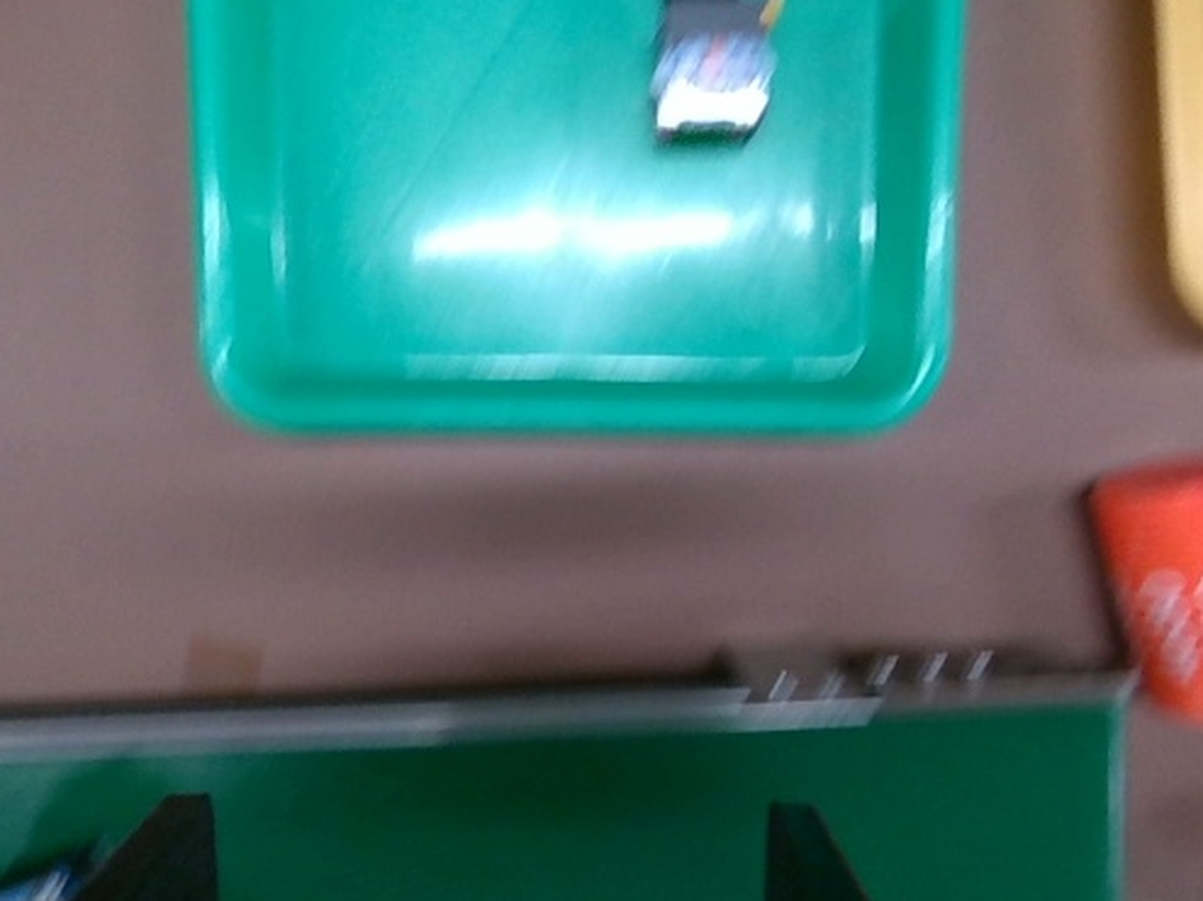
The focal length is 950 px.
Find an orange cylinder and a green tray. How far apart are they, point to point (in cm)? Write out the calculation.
Orange cylinder: at (1184, 539), depth ≈ 30.6 cm
Green tray: at (454, 237), depth ≈ 33.5 cm
Gap across the image ≈ 26.4 cm
Depth gap = 33.5 - 30.6 = 2.9 cm
Total distance = sqrt(gap across the image^2 + depth gap^2) = sqrt(26.4^2 + 2.9^2) = 26.6 cm
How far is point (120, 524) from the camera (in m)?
0.35
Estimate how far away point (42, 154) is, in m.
0.34
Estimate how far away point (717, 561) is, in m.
0.35
